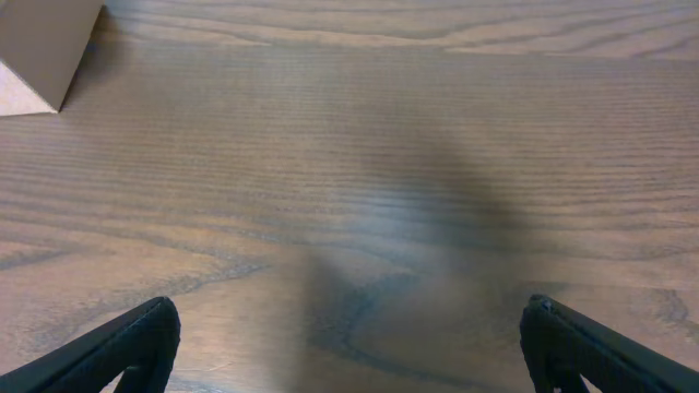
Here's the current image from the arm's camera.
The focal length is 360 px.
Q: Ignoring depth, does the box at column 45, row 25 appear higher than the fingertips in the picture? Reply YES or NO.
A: YES
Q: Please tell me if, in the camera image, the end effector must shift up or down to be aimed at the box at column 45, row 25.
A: up
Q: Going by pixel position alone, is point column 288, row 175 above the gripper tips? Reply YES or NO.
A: YES
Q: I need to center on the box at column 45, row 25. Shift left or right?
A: left
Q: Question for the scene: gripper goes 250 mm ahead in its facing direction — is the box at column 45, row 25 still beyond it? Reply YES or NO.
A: NO
